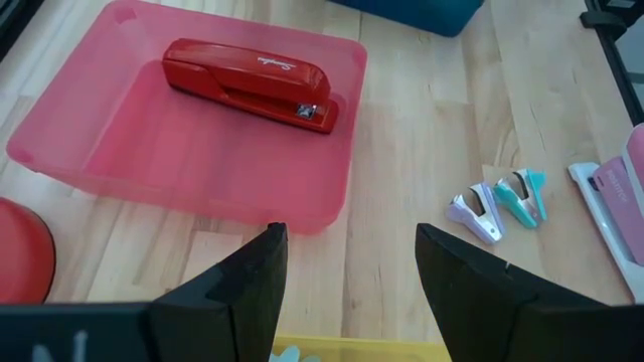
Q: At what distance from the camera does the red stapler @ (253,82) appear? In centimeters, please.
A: 30.5 centimeters
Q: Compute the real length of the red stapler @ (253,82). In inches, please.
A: 7.0 inches
